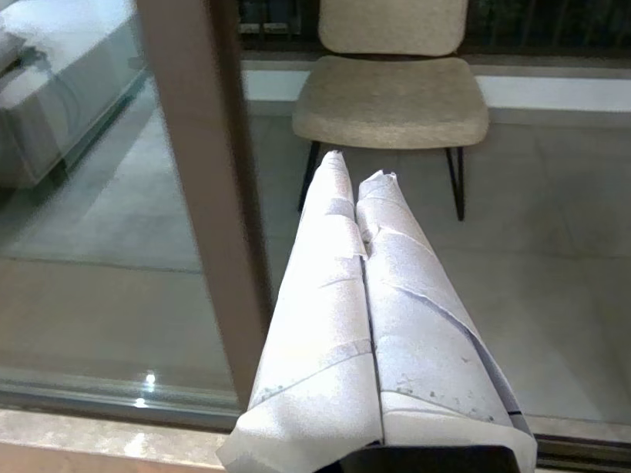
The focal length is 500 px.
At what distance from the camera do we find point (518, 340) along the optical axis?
53.81 inches

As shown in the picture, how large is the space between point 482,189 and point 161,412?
132.7cm

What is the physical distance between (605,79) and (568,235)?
0.79 meters

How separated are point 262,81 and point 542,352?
1561 millimetres

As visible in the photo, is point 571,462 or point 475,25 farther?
point 475,25

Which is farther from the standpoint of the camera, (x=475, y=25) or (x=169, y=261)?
(x=475, y=25)

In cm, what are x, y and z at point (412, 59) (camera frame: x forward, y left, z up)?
(186.5, -36.0, 66.4)

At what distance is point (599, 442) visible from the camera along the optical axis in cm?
114.2

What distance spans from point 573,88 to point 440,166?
659 millimetres

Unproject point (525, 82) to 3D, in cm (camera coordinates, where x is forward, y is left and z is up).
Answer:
(203.3, -85.7, 63.2)

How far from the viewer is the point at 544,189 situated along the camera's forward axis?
5.946 feet

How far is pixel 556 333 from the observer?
4.493 ft

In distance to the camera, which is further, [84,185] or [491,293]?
[491,293]

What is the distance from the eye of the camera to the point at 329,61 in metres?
1.85

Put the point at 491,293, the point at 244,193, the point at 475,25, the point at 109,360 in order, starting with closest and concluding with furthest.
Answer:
the point at 244,193
the point at 109,360
the point at 491,293
the point at 475,25

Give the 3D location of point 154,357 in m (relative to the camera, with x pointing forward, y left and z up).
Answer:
(1.020, 0.334, -0.251)

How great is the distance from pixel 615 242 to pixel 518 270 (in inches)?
13.86

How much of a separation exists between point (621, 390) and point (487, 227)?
0.64 m

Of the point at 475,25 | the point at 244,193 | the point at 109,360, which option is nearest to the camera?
the point at 244,193

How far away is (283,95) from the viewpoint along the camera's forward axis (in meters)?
2.23

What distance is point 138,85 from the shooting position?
56.3cm

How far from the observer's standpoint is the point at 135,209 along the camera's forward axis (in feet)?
2.33

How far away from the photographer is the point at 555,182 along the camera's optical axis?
1836 millimetres
